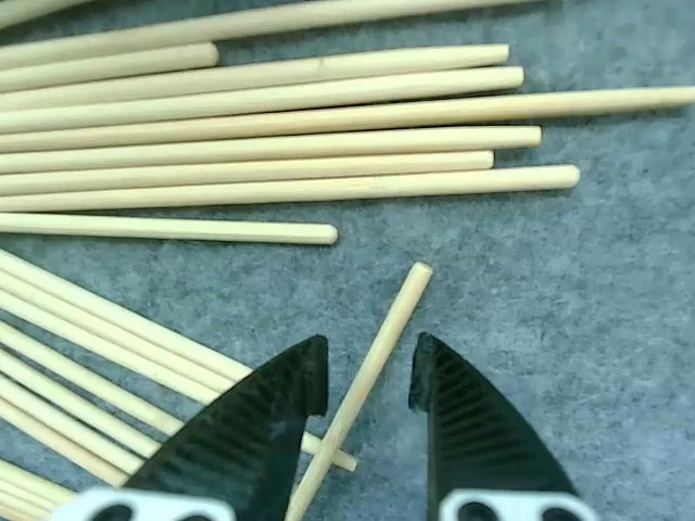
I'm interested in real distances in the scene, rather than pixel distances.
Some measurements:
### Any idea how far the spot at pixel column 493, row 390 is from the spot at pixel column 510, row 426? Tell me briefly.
1.2cm

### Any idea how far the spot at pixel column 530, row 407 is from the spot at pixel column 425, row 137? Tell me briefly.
8.4cm

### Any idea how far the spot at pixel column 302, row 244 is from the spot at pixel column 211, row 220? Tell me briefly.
2.7cm

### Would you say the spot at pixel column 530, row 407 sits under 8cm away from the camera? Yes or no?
no

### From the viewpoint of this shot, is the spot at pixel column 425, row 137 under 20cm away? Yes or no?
yes

